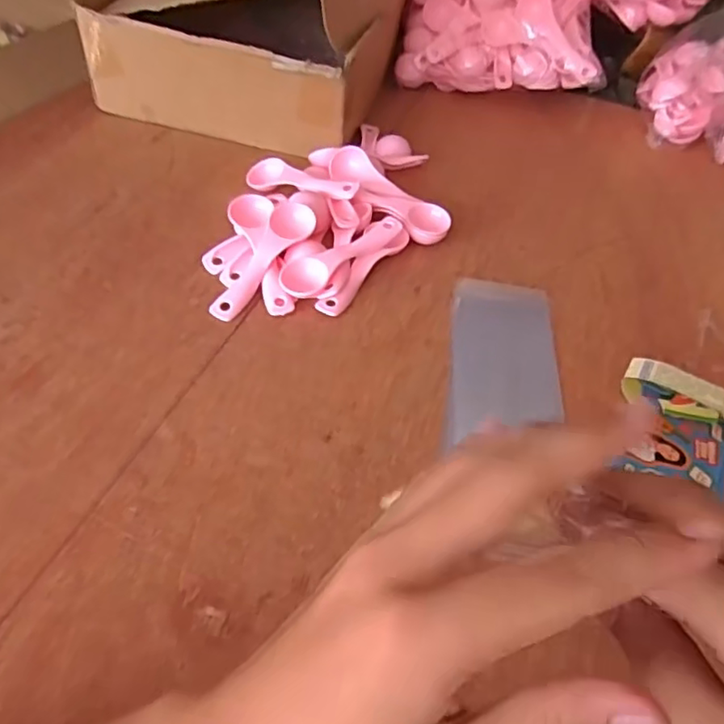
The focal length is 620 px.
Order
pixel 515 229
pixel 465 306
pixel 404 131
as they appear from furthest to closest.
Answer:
pixel 404 131 > pixel 515 229 > pixel 465 306

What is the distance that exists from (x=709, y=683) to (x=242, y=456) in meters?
0.263

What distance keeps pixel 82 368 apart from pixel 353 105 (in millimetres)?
351

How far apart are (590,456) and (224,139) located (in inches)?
21.34

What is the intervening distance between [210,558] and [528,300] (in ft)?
0.990

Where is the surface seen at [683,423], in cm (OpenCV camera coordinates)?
(21.1, 4.0, 40.8)

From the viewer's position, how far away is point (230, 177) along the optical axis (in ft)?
1.853

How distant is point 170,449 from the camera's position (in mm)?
373

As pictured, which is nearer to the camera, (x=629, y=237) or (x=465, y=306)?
(x=465, y=306)

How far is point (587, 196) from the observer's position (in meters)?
0.592

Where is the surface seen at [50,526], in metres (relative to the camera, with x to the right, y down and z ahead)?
(-0.167, 0.088, 0.333)

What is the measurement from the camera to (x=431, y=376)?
0.423 m

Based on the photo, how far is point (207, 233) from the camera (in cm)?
51.5

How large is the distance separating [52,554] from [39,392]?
0.115m

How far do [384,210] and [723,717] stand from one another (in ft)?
1.379

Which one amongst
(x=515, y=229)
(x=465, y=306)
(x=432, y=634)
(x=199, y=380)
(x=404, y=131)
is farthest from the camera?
(x=404, y=131)

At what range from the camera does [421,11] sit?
69.9cm

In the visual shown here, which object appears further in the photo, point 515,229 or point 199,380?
point 515,229

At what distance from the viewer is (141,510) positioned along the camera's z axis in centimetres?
34.6

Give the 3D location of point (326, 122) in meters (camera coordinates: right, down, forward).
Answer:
(-0.032, -0.220, 0.570)

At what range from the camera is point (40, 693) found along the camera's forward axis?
0.282m

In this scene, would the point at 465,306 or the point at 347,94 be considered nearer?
the point at 465,306

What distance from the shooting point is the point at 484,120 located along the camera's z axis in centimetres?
67.8
